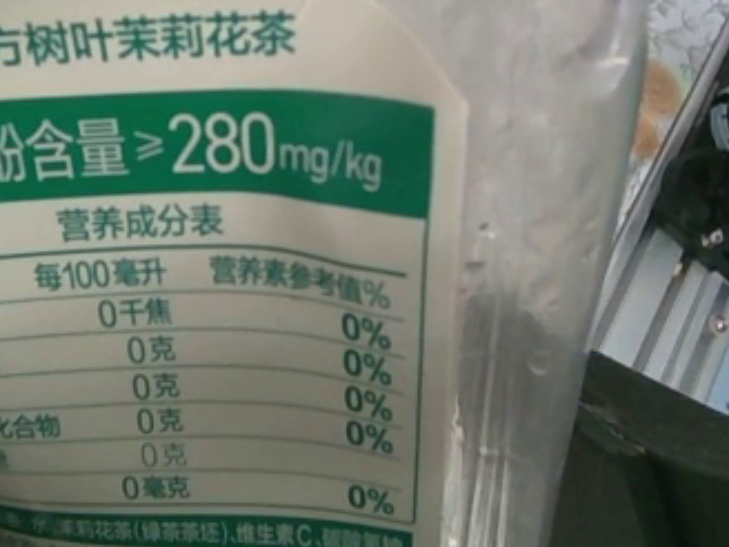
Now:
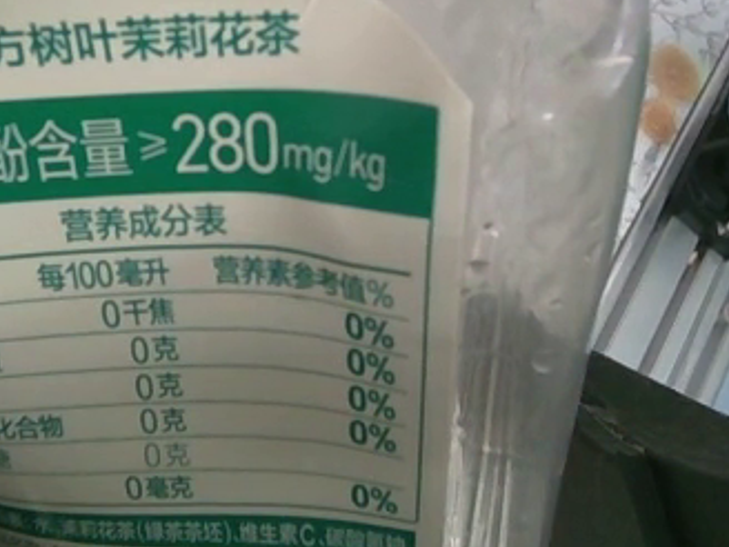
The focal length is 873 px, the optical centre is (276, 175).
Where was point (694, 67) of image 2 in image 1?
[675, 82]
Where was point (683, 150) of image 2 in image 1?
[666, 163]
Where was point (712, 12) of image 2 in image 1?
[692, 27]
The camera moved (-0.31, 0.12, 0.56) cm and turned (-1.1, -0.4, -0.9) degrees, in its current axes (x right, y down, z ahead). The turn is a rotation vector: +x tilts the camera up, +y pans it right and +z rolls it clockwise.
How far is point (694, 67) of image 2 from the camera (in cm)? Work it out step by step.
Match in image 1: (675, 82)
Lens distortion: small
Corrected for the turn = (675, 82) rotated by (1.1, 0.4, 0.9) degrees = (685, 71)
Shift in x = 685 - 694 = -9 px, too small to triangulate
Depth by eye ≈ 55.4 cm
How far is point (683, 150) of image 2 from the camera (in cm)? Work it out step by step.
Match in image 1: (666, 163)
Lens distortion: small
Corrected for the turn = (666, 163) rotated by (1.1, 0.4, 0.9) degrees = (674, 152)
Shift in x = 674 - 683 = -9 px, too small to triangulate
Depth by eye ≈ 53.1 cm
